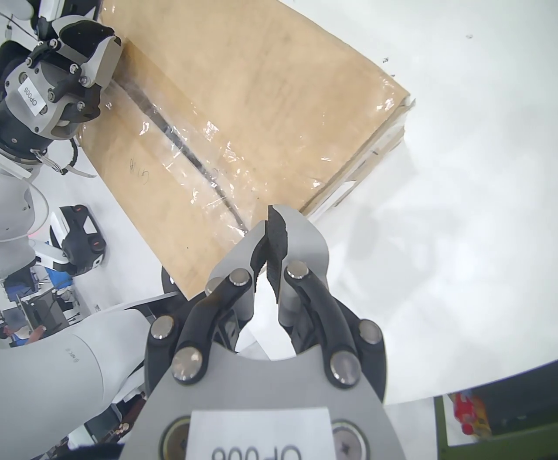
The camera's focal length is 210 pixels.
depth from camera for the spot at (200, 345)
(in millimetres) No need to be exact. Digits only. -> 60
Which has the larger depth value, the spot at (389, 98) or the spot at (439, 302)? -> spot at (439, 302)
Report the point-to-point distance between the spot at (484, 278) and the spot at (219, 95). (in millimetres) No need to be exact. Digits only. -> 311
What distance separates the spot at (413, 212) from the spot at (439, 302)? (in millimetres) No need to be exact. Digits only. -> 111
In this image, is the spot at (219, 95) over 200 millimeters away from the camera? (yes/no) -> No.
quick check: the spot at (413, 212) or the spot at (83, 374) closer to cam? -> spot at (413, 212)
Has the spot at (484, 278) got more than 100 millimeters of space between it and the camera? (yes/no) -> Yes.
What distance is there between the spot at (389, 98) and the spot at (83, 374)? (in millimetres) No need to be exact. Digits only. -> 681
